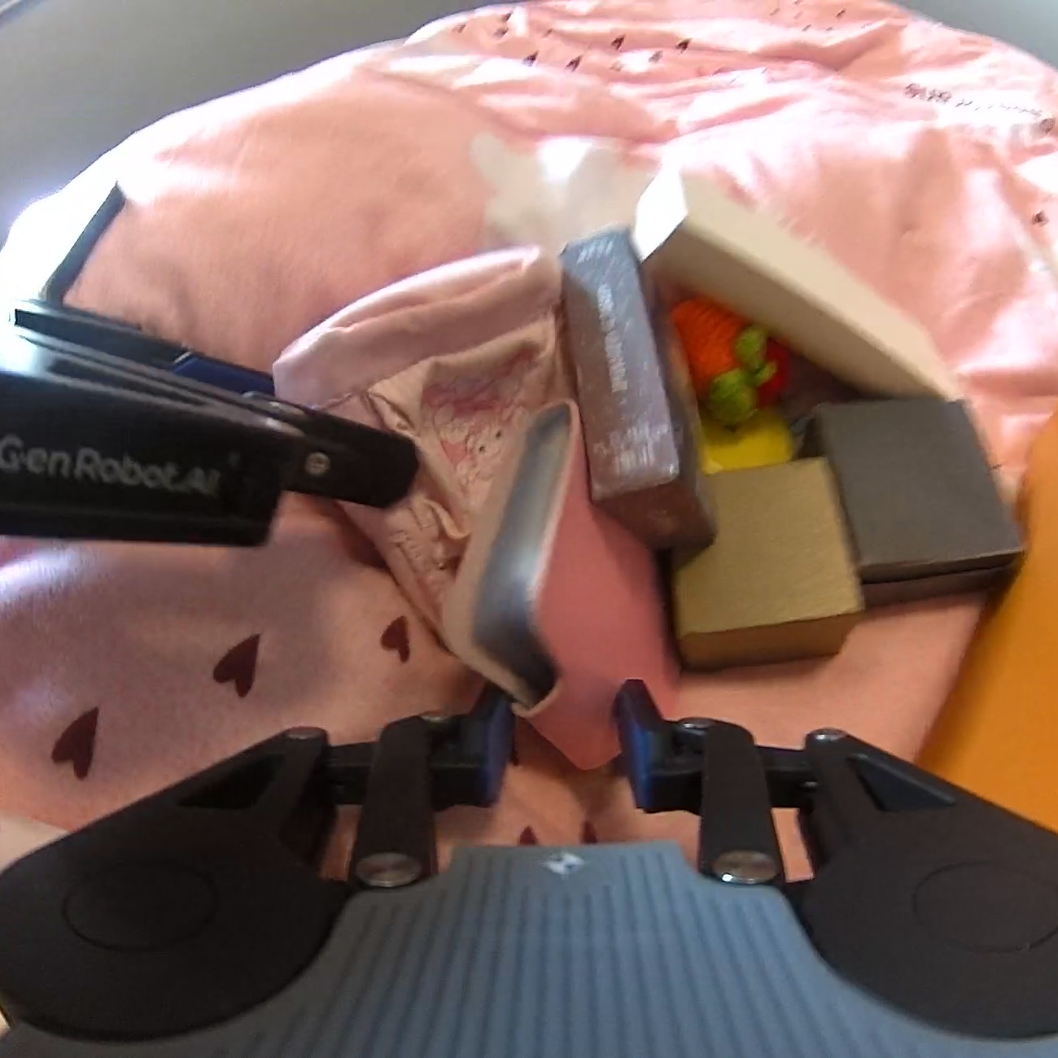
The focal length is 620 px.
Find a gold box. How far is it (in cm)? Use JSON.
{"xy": [766, 554], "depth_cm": 18.4}
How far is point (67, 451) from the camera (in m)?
0.052
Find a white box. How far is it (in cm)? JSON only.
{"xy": [783, 269], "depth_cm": 18.8}
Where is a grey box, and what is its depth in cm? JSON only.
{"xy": [915, 487], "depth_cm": 19.2}
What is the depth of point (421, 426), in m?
0.149
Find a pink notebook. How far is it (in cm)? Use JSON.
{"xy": [570, 536], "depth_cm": 14.0}
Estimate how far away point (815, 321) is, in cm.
19.5
